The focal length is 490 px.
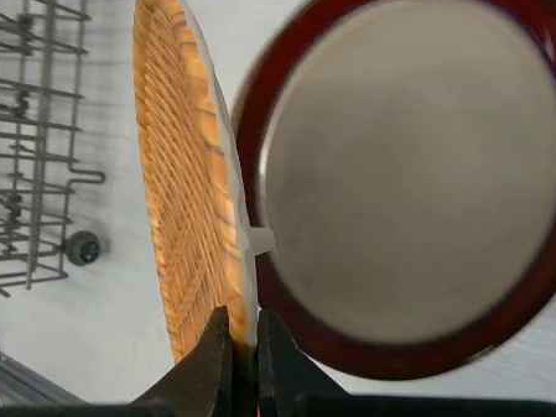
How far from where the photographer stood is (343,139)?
283 mm

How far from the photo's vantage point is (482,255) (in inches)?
8.86

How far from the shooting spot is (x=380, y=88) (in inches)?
10.57

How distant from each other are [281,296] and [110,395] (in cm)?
30.7

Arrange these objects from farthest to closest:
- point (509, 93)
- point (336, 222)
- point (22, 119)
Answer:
point (22, 119) → point (336, 222) → point (509, 93)

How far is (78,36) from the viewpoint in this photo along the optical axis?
48.3 centimetres

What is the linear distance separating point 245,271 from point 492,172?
0.15 meters

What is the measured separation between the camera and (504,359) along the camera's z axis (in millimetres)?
276

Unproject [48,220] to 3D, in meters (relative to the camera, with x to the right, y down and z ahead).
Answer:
(-0.257, 0.014, 0.531)

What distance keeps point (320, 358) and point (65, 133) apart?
0.39 meters

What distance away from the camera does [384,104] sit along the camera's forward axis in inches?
10.54

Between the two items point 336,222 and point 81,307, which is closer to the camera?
point 336,222

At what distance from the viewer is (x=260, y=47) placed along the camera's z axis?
0.37m

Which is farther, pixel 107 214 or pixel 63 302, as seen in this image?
pixel 63 302

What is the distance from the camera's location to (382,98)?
268 mm

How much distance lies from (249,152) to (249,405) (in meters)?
0.22

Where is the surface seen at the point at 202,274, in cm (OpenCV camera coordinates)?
(-3.0, 2.6, 18.8)
